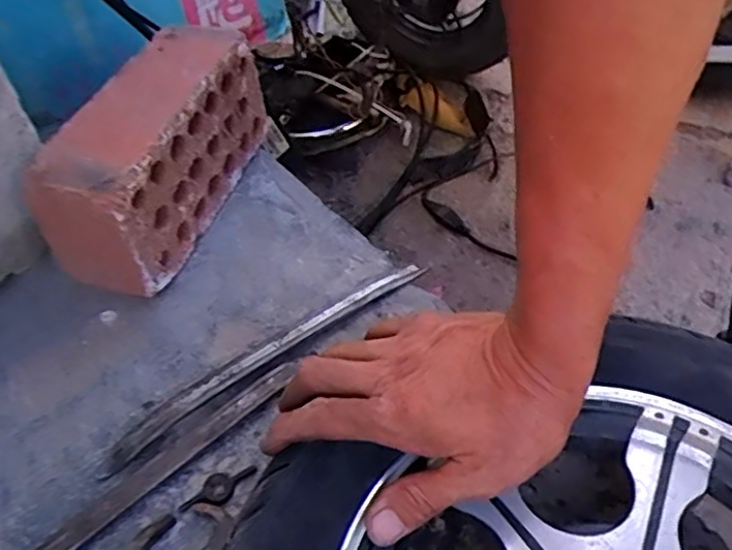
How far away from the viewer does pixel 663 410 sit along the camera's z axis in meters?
0.373

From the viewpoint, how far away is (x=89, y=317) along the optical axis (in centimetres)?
52.9

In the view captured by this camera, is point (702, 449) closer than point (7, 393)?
Yes

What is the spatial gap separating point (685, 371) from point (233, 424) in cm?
28.4

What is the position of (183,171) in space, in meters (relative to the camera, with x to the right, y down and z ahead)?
(-0.146, -0.083, 0.531)

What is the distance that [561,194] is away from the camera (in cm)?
28.5

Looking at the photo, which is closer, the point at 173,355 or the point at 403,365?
the point at 403,365

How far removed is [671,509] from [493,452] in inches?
4.17

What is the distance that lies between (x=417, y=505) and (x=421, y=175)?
903mm

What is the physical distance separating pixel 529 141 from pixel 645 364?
173 mm

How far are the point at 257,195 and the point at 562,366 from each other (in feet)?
1.208

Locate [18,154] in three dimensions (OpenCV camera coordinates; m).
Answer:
(-0.263, -0.091, 0.503)

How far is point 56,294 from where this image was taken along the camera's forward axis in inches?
21.62

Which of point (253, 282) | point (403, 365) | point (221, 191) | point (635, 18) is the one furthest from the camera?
point (221, 191)

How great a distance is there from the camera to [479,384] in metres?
0.340

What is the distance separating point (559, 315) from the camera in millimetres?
313

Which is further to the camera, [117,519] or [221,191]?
[221,191]

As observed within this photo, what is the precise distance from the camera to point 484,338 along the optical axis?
36.5 centimetres

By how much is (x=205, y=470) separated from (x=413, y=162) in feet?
2.822

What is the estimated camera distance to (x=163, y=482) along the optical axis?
42.8 cm

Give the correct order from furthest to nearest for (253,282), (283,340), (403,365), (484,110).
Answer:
1. (484,110)
2. (253,282)
3. (283,340)
4. (403,365)

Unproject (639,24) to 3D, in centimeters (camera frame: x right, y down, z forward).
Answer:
(10.2, -9.4, 24.9)

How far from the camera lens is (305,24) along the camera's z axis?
141.7 centimetres
